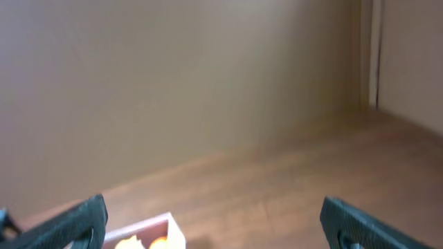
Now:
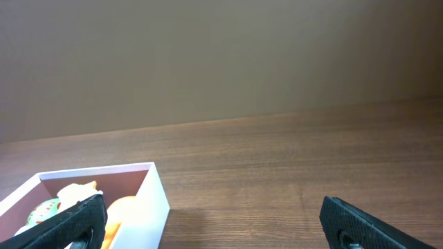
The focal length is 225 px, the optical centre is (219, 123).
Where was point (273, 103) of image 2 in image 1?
[239, 138]
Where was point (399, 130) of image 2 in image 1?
[325, 144]
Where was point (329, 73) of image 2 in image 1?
[273, 109]
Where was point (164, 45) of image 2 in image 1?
[148, 115]
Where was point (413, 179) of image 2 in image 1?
[330, 182]
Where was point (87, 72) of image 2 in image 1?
[89, 146]
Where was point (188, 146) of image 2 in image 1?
[184, 187]
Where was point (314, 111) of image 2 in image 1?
[270, 137]
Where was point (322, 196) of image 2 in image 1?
[279, 207]
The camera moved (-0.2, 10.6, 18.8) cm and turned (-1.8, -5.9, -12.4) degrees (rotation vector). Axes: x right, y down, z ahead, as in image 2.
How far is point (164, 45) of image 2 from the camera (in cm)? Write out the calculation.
In image 1: (148, 115)
Lens distortion: small
Without the rotation = (148, 115) rotated by (1.8, 5.9, 12.4) degrees = (176, 96)
Disparity in y = 96 - 45 = 51 px
Pixels from centre = 96 - 123 = -27 px
Depth = (focal length · move down - pixels from centre · move ahead) / disparity = (225 · 10.6 - (-27) · 18.8) / 51 = (2385 - (-507.6)) / 51 = 2892.6 / 51 = 56.7 cm
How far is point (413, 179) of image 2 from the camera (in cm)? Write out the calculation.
In image 1: (330, 182)
Lens distortion: small
Without the rotation = (330, 182) rotated by (1.8, 5.9, 12.4) degrees = (343, 204)
Disparity in x = 343 - 413 = -70 px
Pixels from centre = 343 - 219 = 124 px
Depth = (focal length · move right - pixels from centre · move ahead) / disparity = (225 · (-0.2) - 124 · 18.8) / (-70) = (-45 - 2331.2) / (-70) = -2376.2 / (-70) = 33.9 cm
